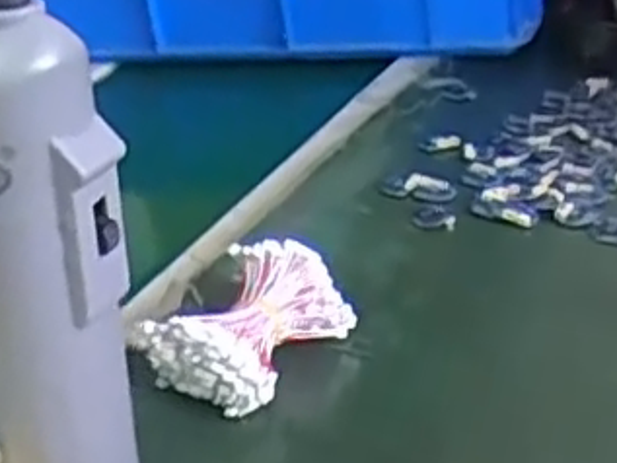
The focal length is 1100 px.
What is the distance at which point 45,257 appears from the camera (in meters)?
0.239

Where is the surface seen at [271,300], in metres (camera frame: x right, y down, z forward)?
(-0.019, 0.036, 0.573)

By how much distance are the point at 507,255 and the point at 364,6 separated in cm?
41.1

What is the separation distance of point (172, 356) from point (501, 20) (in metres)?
0.574

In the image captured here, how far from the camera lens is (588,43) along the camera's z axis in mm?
972

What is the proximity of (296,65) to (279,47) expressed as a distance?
0.026 meters

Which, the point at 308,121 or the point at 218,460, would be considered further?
the point at 308,121

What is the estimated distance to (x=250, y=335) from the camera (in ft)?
1.792

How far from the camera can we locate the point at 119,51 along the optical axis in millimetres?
1099

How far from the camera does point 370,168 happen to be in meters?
0.788

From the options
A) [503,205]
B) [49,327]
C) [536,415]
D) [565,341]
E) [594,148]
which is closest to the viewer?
[49,327]

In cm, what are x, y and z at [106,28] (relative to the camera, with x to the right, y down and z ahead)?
(-20.1, -20.2, 109.4)

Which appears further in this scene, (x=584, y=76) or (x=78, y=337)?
(x=584, y=76)

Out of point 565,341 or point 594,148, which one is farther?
point 594,148

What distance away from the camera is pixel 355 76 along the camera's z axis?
106.6cm

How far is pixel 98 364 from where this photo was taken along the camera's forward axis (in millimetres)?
257

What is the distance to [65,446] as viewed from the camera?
258mm

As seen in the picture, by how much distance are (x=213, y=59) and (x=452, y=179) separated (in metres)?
0.392

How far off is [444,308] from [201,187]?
63.6 centimetres

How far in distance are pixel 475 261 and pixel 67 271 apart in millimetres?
438

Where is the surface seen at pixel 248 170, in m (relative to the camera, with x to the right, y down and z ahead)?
(-0.065, -0.066, 1.184)

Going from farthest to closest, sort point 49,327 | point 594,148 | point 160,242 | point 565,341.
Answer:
point 160,242 > point 594,148 > point 565,341 > point 49,327

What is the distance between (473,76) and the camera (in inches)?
37.66
